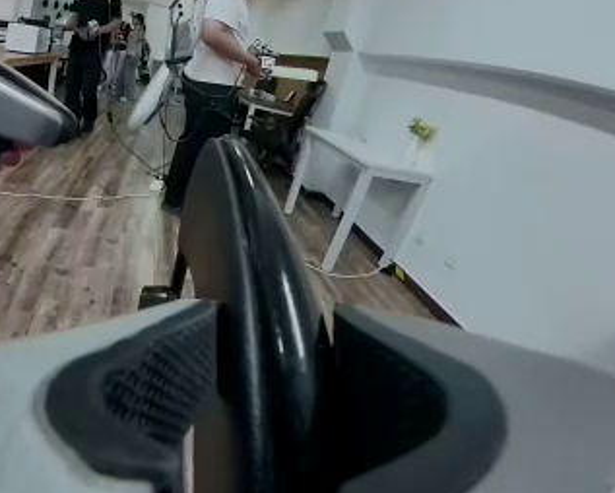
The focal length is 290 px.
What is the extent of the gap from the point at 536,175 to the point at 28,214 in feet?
9.252

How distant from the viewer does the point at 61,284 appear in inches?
42.85

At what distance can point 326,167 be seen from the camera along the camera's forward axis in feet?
9.737

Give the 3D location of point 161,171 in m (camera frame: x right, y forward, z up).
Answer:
(-1.329, 2.410, 0.632)

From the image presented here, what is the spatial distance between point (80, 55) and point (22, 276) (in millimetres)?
2679

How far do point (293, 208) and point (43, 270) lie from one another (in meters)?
1.995

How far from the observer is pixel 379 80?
2285 millimetres

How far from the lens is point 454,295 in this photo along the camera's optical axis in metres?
1.799

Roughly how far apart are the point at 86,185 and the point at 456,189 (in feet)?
8.389

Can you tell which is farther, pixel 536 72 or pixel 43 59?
pixel 43 59

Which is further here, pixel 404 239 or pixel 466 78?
pixel 404 239

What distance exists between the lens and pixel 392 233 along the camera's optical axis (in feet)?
7.297

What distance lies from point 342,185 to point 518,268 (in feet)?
5.630

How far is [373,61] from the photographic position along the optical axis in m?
2.272

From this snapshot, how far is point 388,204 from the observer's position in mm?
2236

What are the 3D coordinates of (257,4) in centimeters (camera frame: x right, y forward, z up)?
(-102.9, 487.1, 520.3)

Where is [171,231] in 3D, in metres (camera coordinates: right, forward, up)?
(-0.850, 1.748, 0.062)

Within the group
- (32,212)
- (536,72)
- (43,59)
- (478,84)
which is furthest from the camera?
(43,59)

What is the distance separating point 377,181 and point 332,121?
77.1cm

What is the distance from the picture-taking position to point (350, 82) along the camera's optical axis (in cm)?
243.4

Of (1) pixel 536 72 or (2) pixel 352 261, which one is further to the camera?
(2) pixel 352 261

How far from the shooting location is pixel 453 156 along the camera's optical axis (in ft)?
5.776

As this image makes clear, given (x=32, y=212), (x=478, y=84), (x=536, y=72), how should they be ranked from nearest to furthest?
(x=536, y=72)
(x=32, y=212)
(x=478, y=84)
